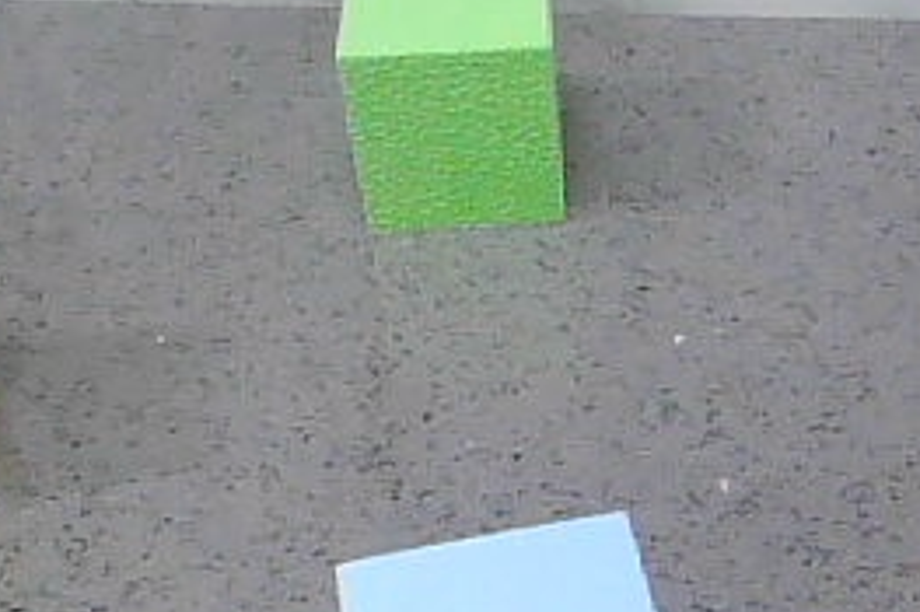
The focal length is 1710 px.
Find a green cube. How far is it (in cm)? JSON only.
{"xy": [449, 26], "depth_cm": 49.5}
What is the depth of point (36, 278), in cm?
51.8
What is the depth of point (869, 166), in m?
0.549
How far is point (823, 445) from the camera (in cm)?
45.7
